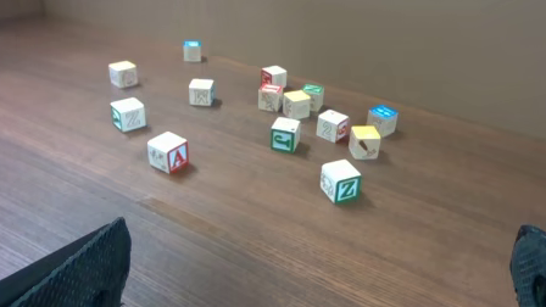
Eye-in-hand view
Are my finger tips less than 500 millimetres off from the letter-A cube at (167, 146)? Format: JSON
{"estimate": true}
